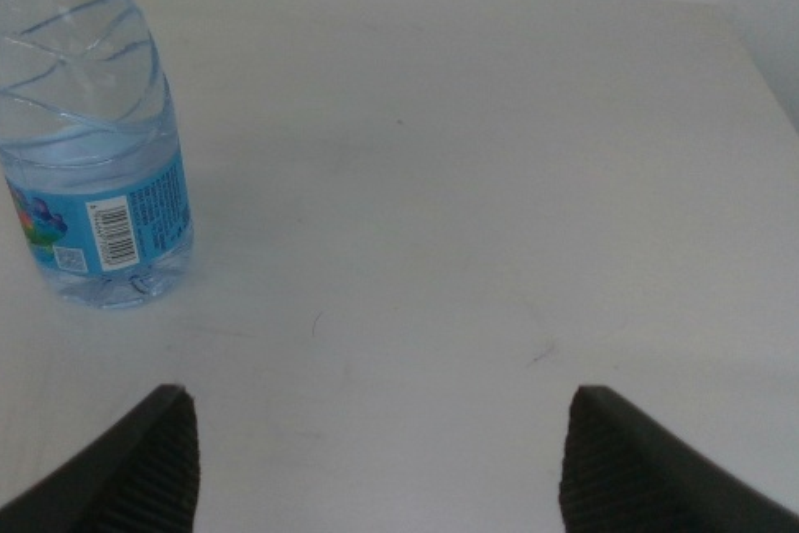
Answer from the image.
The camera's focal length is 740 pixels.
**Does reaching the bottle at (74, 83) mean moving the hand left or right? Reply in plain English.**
Looks like left.

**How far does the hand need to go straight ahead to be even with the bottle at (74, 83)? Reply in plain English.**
13.8 centimetres forward.

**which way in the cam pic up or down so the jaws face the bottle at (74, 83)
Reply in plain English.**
Camera frame says up.

